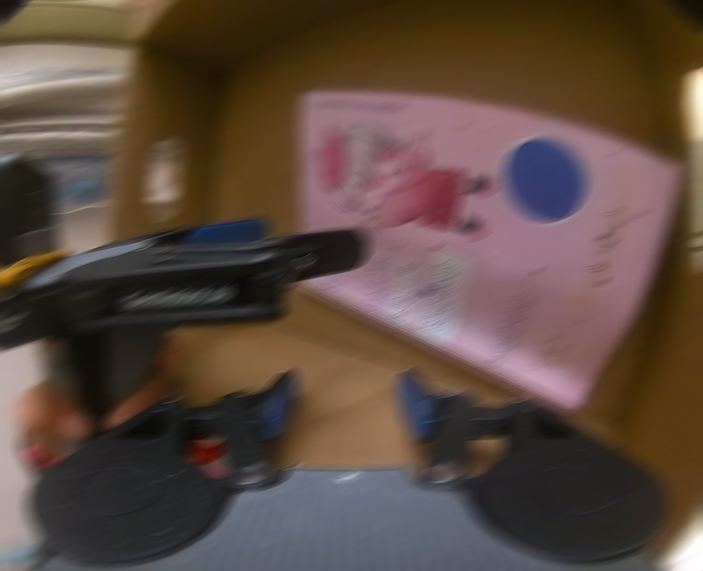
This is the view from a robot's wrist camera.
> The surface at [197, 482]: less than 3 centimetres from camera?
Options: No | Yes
No
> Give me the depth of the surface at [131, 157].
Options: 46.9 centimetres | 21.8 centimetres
21.8 centimetres
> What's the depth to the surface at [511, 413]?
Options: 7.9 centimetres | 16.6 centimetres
7.9 centimetres
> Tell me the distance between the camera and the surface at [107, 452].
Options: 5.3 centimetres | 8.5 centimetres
5.3 centimetres
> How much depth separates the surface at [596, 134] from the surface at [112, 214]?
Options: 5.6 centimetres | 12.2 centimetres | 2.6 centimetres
12.2 centimetres
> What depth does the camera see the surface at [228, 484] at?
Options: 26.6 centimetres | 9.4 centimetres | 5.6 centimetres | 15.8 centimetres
5.6 centimetres
